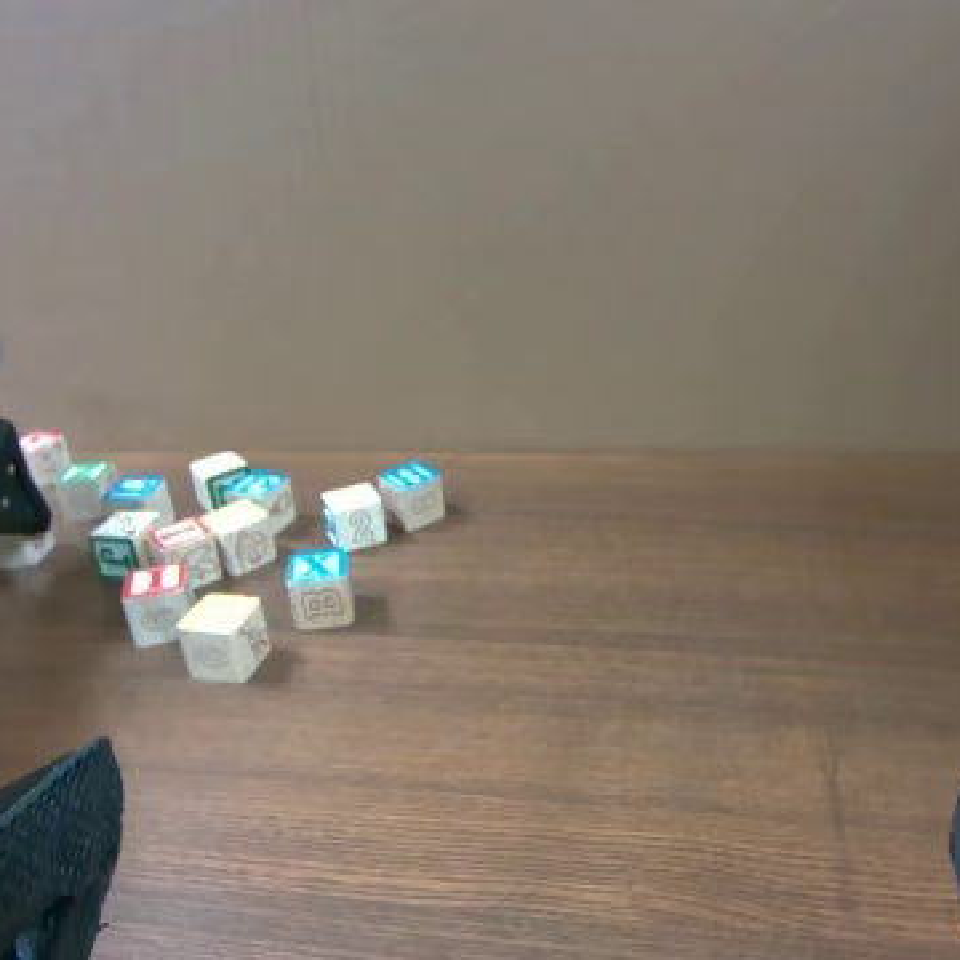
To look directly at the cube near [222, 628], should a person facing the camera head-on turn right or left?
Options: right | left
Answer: right
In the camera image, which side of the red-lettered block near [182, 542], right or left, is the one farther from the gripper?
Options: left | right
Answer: left
